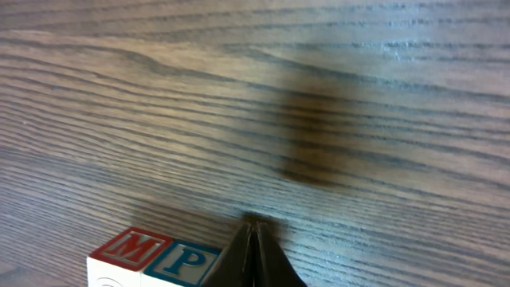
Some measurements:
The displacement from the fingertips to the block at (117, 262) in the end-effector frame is 64 mm to the left, 31 mm down and 15 mm forward.
